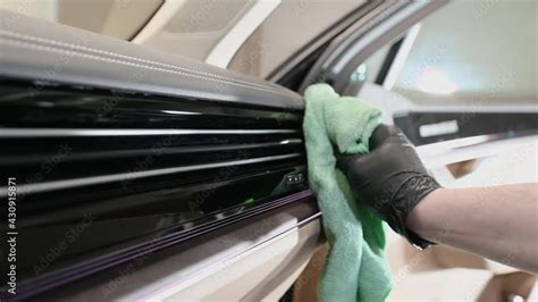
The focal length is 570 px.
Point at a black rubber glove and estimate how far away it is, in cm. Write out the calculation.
Location: (391, 178)
Edge pixels: (372, 134), (420, 248)
Apparent span = √((420 - 372)² + (248 - 134)²) = 124 px
Physical span ≈ 13.5 cm
Distance from the camera = focal length × physical span / apparent span = 570 × 13.5 / 124 = 62.1 cm
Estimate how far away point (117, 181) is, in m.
0.444
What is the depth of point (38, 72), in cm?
37.4
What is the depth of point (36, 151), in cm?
39.2
